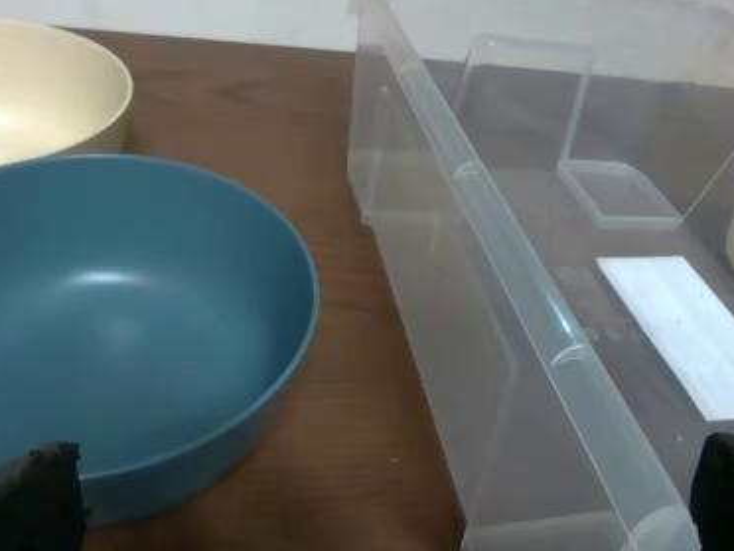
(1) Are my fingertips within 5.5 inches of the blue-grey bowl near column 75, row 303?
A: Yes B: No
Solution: B
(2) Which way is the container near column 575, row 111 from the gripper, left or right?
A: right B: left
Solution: A
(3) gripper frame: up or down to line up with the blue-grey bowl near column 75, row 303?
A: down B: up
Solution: A
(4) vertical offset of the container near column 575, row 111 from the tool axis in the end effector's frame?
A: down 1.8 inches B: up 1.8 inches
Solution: A
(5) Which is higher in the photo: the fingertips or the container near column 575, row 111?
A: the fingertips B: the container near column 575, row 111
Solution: B
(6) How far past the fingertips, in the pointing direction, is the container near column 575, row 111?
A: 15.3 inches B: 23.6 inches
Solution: A
